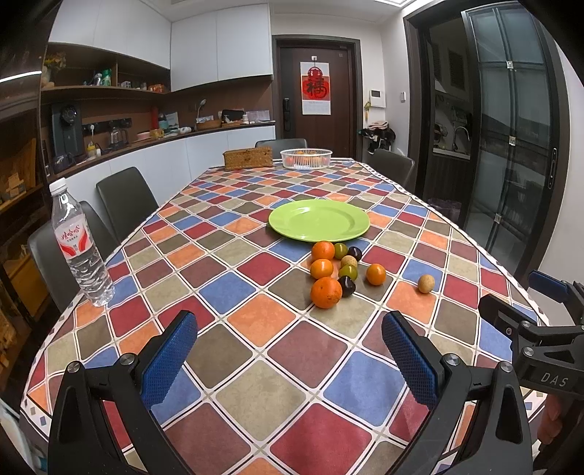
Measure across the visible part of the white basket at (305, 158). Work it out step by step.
True span ≈ 23.4 cm
Edge pixels: (281, 159), (330, 159)
Span in the image = 330 − 281 = 49 px
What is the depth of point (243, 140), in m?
1.94
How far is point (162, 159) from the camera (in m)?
1.46
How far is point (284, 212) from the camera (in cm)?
52.0
